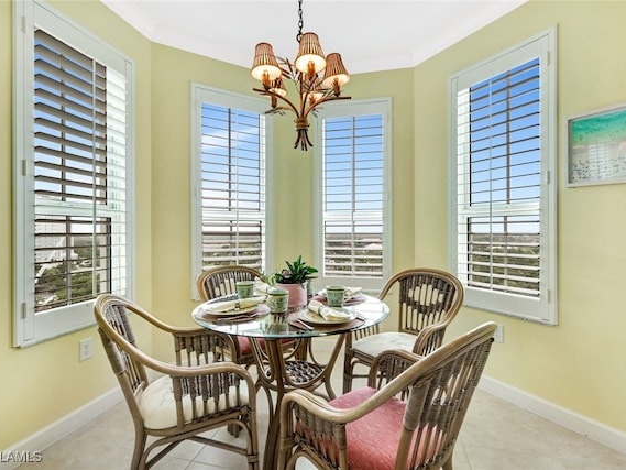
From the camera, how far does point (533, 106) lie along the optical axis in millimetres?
2292

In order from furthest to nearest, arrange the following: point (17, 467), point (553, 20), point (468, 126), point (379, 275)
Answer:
1. point (379, 275)
2. point (468, 126)
3. point (553, 20)
4. point (17, 467)

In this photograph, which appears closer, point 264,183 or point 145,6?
point 145,6

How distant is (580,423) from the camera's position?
6.74 ft

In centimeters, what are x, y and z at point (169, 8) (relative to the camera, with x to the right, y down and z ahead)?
(-112, -179, 256)

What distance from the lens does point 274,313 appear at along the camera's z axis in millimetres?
1720

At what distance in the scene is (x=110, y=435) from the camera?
6.85ft

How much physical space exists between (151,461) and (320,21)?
3.17 meters

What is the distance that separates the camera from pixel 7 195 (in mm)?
1765

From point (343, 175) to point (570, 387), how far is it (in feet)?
8.19

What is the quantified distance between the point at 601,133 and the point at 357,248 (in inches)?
81.5

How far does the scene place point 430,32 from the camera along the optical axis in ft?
9.30

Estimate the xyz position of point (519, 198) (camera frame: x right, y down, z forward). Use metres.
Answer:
(1.55, -0.27, 2.38)

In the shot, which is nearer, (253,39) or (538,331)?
(538,331)

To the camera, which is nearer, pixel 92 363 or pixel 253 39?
pixel 92 363

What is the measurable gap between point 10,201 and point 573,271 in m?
3.41

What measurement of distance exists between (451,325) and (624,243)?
1.39 meters

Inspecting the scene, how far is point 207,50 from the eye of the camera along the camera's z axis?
119 inches

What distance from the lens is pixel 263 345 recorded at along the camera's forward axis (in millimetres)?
2338

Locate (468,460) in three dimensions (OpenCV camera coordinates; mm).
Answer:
(885, 1283, 1818)

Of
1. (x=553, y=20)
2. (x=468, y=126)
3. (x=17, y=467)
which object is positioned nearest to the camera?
(x=17, y=467)

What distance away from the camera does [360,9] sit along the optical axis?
2.54m

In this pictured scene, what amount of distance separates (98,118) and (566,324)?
139 inches
